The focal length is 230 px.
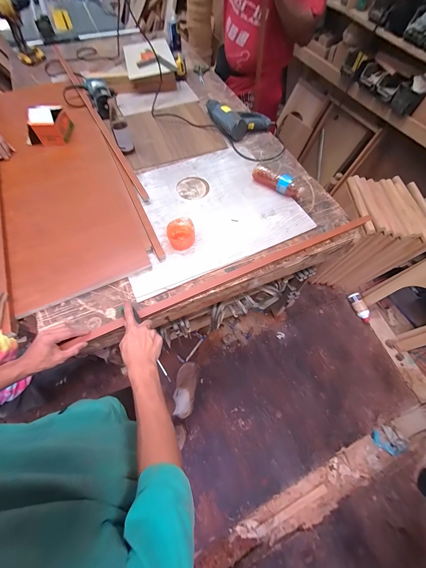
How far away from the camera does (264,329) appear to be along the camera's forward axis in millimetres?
1435

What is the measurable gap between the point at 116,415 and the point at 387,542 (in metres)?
1.386

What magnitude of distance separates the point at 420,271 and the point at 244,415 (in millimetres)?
1181

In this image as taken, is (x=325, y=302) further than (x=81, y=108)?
Yes

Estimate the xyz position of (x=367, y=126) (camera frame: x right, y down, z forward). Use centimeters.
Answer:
(100.2, -101.9, 151.4)

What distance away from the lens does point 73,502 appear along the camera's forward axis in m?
0.286

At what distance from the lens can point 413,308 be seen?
70.12 inches

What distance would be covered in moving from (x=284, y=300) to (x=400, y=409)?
0.928 meters

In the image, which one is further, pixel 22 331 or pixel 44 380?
pixel 44 380

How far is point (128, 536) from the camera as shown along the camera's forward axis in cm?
28.6

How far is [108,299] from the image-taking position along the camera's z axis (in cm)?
62.8

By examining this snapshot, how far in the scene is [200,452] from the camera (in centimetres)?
116.3

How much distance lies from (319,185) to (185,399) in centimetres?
109.6

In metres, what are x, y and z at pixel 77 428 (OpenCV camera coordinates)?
(-0.250, 0.266, 0.429)

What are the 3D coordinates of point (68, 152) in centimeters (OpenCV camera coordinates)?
(-54.6, -49.7, 88.1)

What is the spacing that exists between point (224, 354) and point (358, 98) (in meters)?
1.741

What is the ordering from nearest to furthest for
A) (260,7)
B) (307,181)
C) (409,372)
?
(307,181)
(260,7)
(409,372)

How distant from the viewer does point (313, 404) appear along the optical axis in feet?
4.089

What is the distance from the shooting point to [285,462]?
1137 mm

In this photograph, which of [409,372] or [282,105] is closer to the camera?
[409,372]

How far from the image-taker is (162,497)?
0.307 metres

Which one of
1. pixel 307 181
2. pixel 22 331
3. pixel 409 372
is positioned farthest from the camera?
pixel 409 372

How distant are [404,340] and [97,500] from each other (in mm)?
1645
